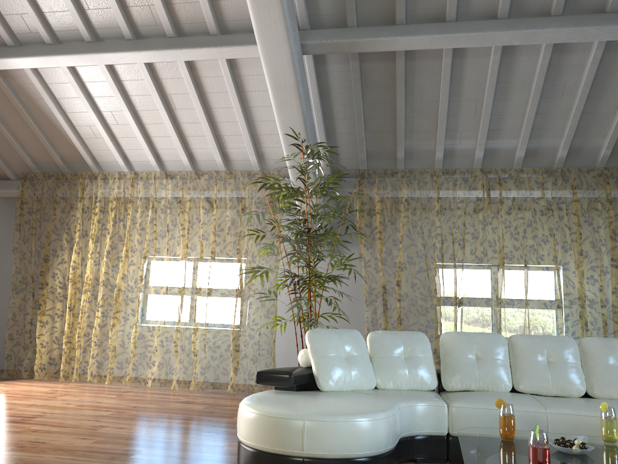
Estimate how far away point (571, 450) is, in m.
2.36
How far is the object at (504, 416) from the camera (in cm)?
259.0
